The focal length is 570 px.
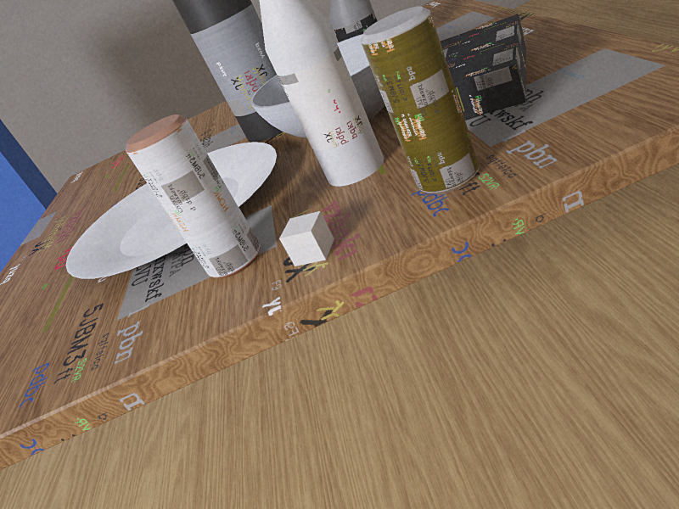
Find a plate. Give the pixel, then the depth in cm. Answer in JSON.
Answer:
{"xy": [148, 223], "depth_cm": 67.6}

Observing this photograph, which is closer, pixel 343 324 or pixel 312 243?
pixel 312 243

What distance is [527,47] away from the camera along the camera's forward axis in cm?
64.6

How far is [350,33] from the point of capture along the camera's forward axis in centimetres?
74.6

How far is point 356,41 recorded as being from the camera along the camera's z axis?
2.384 feet

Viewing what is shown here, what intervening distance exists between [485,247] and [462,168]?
66mm

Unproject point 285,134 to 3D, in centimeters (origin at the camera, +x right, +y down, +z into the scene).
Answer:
(-7.1, -15.9, 75.3)

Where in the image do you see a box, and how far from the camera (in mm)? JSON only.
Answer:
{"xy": [488, 66], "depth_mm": 537}

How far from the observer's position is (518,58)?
0.538 metres

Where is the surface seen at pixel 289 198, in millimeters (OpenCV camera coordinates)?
(-50, -56, 574)

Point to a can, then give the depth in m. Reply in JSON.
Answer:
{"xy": [193, 195], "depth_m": 0.447}

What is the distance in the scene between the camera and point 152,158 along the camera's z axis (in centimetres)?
42.8

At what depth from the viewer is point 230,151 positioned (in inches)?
28.75

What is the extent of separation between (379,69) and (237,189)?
0.285m

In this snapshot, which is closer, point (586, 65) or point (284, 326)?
point (284, 326)

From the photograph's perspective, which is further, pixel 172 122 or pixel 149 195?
pixel 149 195

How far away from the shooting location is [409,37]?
38.9cm

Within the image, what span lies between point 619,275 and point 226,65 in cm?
89.4

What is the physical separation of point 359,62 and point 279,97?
113 millimetres

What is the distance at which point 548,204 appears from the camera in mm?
412
